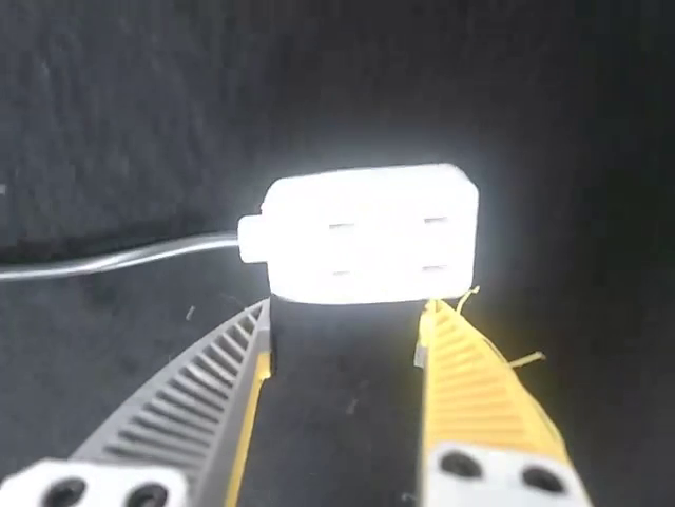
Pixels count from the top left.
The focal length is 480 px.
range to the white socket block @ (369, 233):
111 mm
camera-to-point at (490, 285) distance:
141 mm
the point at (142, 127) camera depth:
123 mm
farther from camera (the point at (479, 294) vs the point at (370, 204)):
the point at (479, 294)
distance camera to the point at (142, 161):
126 mm
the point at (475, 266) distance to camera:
139 mm
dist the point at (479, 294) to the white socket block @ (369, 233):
50 mm
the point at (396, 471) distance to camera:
166 mm
